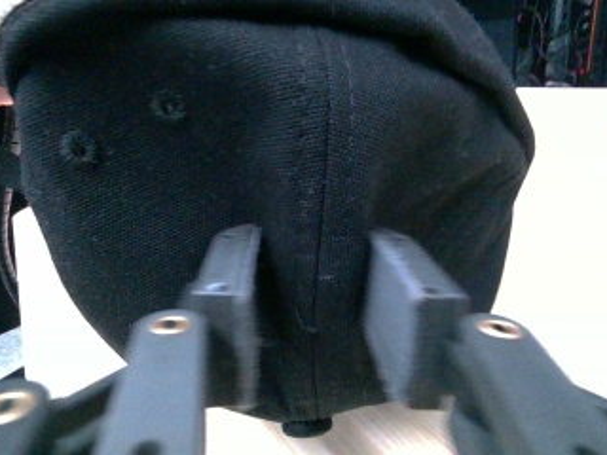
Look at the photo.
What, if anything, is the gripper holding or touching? The gripper's fingers are at a piece of dark fabric, apparently pinching it.
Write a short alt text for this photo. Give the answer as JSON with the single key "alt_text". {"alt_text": "Close-up of a black fabric cap on a white surface between two dark gripper fingers"}
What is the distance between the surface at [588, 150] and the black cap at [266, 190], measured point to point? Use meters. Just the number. 0.346
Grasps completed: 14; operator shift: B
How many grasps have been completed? 14 grasps
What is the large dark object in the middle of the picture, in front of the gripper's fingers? A black fabric cap
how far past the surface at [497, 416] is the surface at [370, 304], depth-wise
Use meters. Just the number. 0.040
